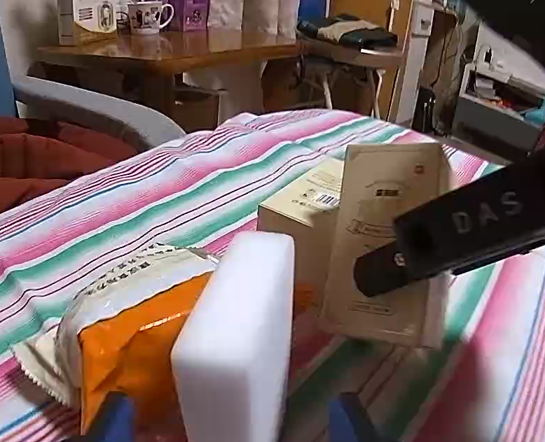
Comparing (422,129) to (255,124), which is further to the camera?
(422,129)

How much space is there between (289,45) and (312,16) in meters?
0.794

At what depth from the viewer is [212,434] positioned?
10.3 centimetres

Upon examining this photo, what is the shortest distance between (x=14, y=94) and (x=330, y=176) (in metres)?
0.721

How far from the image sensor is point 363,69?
1.778 meters

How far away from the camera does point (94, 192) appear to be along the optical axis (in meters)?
0.331

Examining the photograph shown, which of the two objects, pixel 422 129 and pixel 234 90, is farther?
pixel 422 129

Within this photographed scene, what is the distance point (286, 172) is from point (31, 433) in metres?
0.305

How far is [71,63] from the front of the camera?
0.866 meters

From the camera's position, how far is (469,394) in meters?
0.199

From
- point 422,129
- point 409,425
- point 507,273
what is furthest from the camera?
point 422,129

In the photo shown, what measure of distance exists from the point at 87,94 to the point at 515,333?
2.178ft

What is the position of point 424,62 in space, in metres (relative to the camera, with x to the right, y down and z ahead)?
(0.855, -0.907, 2.210)

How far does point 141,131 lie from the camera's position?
20.37 inches

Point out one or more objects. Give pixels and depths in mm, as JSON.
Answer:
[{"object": "white rectangular foam block", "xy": [237, 371], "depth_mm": 92}]

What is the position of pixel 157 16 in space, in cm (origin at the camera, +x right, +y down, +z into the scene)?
(-29.7, -57.2, 106.0)

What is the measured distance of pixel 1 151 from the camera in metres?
0.355

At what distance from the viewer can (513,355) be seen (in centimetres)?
22.6
